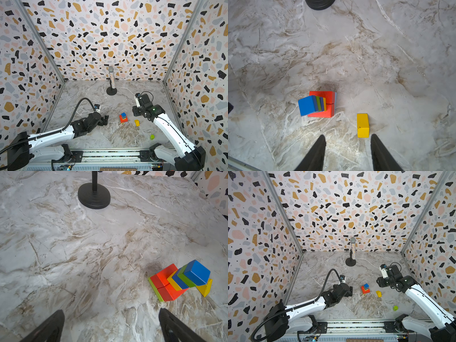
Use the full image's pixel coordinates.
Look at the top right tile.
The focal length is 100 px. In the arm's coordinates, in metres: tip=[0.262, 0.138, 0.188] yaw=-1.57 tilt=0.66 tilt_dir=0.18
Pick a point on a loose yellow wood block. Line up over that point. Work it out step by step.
Loose yellow wood block: at (362, 125)
Spot straight below the gripper: (355, 116)
Offset right in the picture ~ 0.019 m
Offset up in the picture ~ -0.018 m
Picture right, in the arm's axes = (cos(yaw), sin(yaw)) = (cos(-1.57), sin(-1.57)) = (0.001, -1.000)
Picture up, in the arm's axes = (-sin(yaw), cos(yaw)) = (1.000, 0.001)
Move = offset right * picture right + offset up * picture up = 0.019 * (0.001, -1.000) + (-0.018) * (1.000, 0.001) = (-0.018, -0.019) m
Goal = tip + move = (0.262, 0.138) + (-0.018, -0.019) = (0.244, 0.119) m
Length of the move = sqrt((-0.018)**2 + (-0.019)**2) = 0.026 m
Lined up before the move (within 0.02 m)? 0.026 >= 0.02, so no
